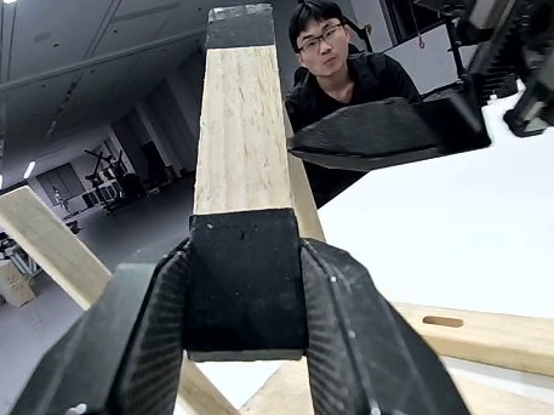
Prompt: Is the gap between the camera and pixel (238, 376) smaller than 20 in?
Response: yes

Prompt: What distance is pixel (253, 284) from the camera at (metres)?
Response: around 0.083 m

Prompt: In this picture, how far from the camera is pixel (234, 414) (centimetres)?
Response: around 20.4 cm

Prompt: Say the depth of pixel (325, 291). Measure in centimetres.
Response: around 6.7 cm

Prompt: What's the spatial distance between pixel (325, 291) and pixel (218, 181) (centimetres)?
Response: around 5.0 cm

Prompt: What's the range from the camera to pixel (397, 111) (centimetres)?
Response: around 12.8 cm

